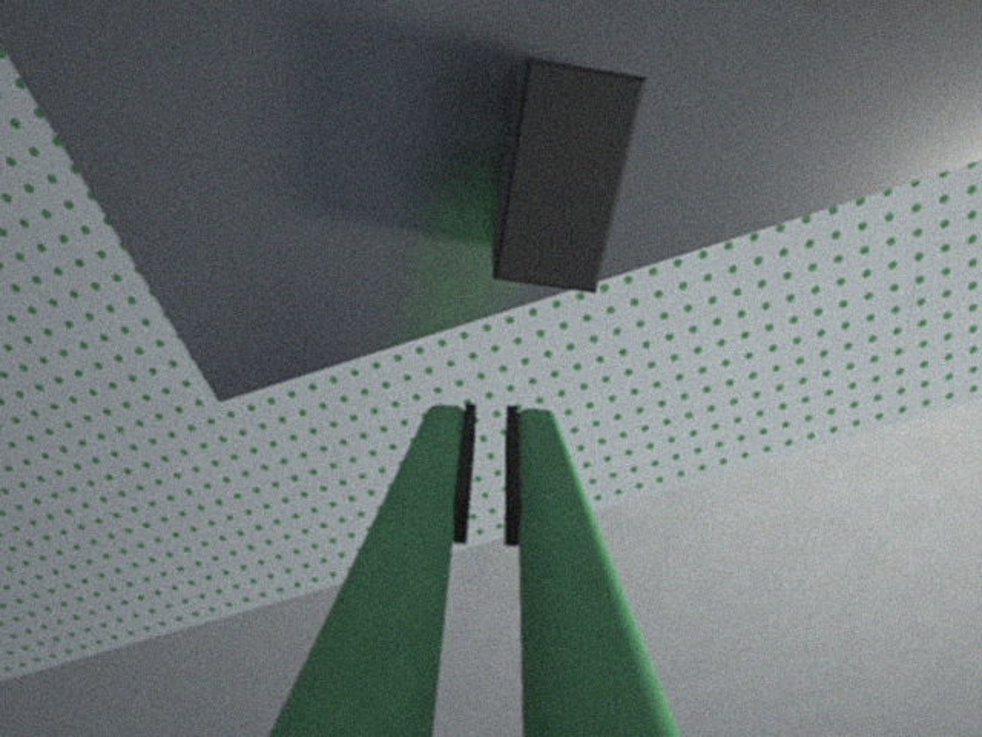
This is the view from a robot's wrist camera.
Query: Which way is the block, left or right of the gripper jaws?
Result: right
Query: Sideways and up-down adjustment to point the claw at the spot at pixel (738,100), in inches?
Result: 3.3 to the right / 1.8 up
Query: What's the approach distance from the fingertips to the spot at pixel (375,312), in inches? Digits only.
Result: 5.3
Query: Work out whether, in its camera frame, the gripper shifts up or down to point straight at the block.
Result: up
Query: what's the forward distance to the block from the fingertips along the approach axis
Answer in inches. Digits only.
Result: 3.8
Query: Estimate the distance between the fingertips and the spot at pixel (744,115). Answer in inches. Digits only.
Result: 6.6
Query: For alignment with the spot at pixel (375,312), would you move the gripper left or right?
Result: left
Query: How much more forward travel do the fingers need to be level with the spot at pixel (738,100), in inches? Digits only.
Result: 5.5
